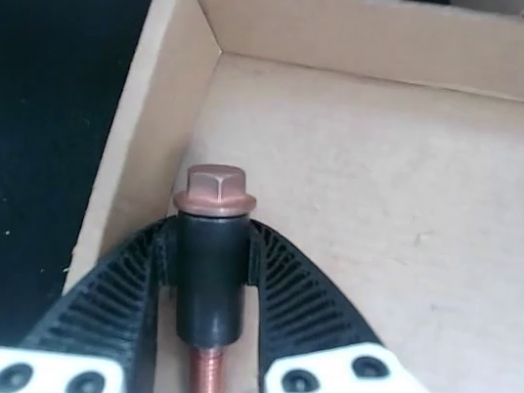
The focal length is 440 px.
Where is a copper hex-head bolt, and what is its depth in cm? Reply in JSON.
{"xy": [215, 190], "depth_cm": 11.4}
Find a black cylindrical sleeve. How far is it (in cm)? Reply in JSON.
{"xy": [211, 293], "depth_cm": 11.6}
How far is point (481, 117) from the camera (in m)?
0.139
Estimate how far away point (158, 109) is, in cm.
12.0
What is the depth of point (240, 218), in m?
0.118
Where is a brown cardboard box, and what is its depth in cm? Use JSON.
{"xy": [352, 26], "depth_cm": 12.2}
